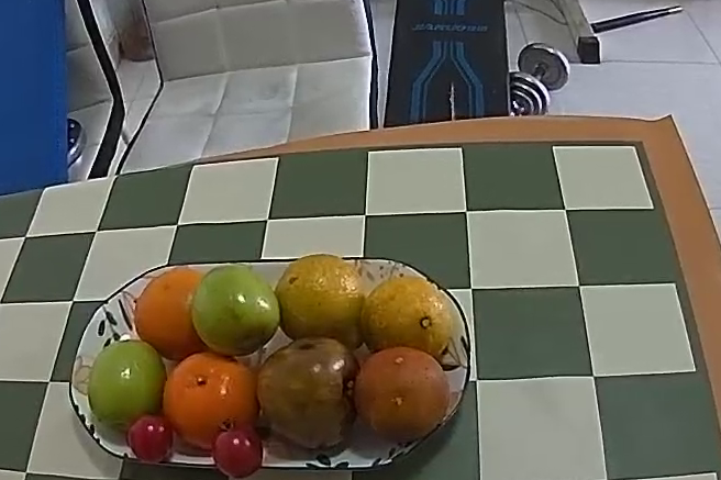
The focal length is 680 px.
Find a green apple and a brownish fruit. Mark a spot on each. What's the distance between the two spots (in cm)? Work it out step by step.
Green apple: at (129, 376), depth: about 40.4 cm
Brownish fruit: at (403, 390), depth: about 37.2 cm
Difference across the image: about 17.2 cm
Depth difference = 40.4 - 37.2 = 3.2 cm
Straight-line distance = sqrt(difference across the image^2 + depth difference^2) = sqrt(17.2^2 + 3.2^2) = 17.5 cm
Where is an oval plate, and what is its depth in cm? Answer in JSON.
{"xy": [379, 449], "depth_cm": 40.3}
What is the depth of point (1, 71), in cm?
95.9
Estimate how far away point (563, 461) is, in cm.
40.8
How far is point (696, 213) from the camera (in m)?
0.511
